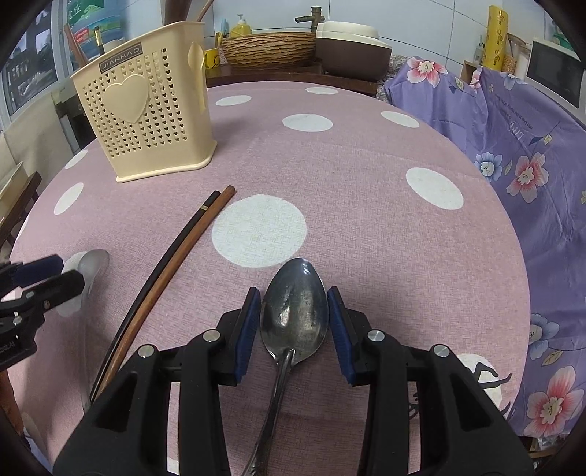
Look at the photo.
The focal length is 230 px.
| farther item, the tarnished oval metal spoon at (293,319) vs pixel (392,267) | Pixel (392,267) |
| nearer item, pixel (381,246) vs pixel (173,155) | Pixel (381,246) |
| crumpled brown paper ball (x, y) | No crumpled brown paper ball visible |
